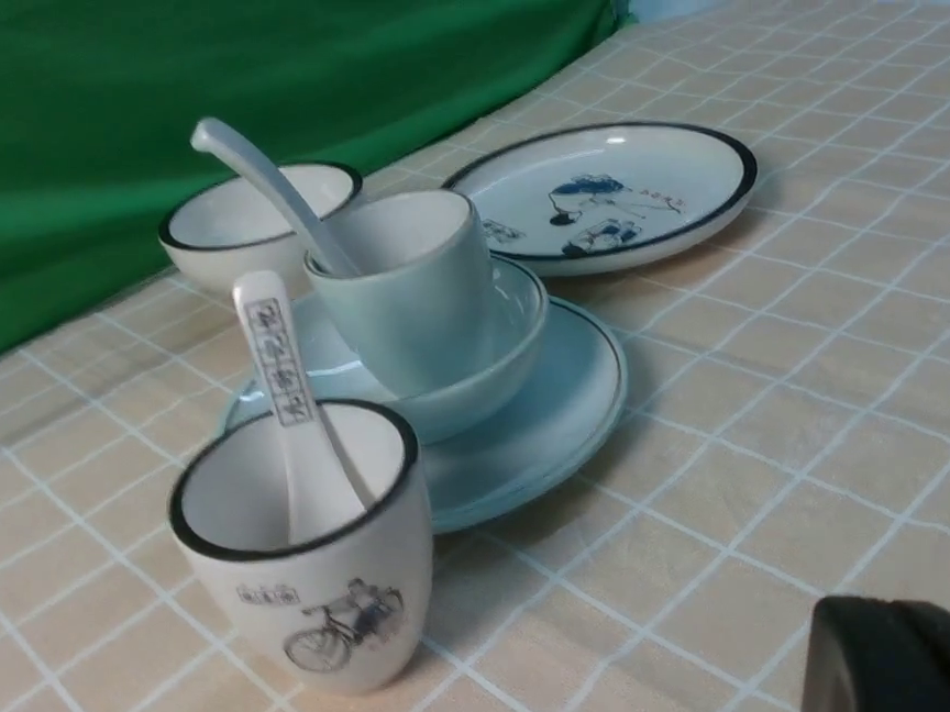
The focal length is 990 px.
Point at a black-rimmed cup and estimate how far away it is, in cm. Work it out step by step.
Location: (324, 597)
Endpoints: (196, 574), (431, 530)
Span in pixels = sqrt((431 - 196)**2 + (574 - 530)**2) = 239 px
Real span ~ 6.9 cm
Depth = focal length * real span / span in pixels = 990 * 6.9 / 239 = 28.6 cm
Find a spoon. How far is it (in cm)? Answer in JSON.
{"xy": [217, 138], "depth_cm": 37.3}
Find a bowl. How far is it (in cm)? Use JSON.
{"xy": [461, 404], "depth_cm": 37.7}
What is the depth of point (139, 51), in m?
0.60
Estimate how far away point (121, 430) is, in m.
0.49
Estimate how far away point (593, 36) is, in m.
0.87
